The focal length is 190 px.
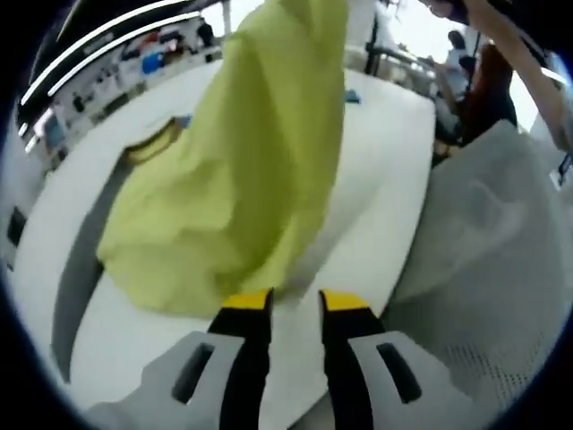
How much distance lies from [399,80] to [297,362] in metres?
2.234

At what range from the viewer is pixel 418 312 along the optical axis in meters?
0.130

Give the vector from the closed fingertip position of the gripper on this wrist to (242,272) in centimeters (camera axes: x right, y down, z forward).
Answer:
(-3.5, -0.4, 0.8)

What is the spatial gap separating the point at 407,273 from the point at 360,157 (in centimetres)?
16.3

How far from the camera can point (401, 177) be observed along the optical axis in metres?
0.223

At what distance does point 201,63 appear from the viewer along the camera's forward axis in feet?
5.383

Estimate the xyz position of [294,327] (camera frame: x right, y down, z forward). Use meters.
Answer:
(0.001, 0.091, 0.128)

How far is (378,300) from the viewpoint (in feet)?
0.455

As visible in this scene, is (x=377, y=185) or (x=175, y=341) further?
(x=377, y=185)

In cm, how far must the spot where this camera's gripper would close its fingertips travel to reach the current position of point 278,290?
2.8

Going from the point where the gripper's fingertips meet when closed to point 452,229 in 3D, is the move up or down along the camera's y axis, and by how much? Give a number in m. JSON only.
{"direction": "up", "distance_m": 0.026}

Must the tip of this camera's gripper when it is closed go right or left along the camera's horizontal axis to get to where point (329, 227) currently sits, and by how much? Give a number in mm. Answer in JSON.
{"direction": "right", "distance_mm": 37}

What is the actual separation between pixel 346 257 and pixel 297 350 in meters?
0.091

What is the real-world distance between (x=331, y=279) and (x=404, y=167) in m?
0.199

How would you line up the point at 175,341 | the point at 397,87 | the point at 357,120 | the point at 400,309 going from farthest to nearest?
the point at 397,87
the point at 357,120
the point at 400,309
the point at 175,341

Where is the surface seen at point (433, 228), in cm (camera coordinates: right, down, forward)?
(16.8, 2.3, 18.3)

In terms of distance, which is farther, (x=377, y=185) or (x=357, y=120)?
(x=357, y=120)

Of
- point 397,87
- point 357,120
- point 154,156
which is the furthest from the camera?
point 397,87

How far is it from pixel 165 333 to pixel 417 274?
241 millimetres

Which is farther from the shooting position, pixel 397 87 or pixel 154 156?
pixel 397 87

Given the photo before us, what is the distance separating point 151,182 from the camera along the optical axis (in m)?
0.215

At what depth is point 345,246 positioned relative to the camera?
16.9cm

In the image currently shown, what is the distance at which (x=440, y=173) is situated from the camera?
0.230m

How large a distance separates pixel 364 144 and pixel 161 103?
2.014 ft

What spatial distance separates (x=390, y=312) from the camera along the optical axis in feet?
0.443

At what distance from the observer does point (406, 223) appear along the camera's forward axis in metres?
0.182

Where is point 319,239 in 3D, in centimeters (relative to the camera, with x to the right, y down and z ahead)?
(2.4, 2.7, 17.4)
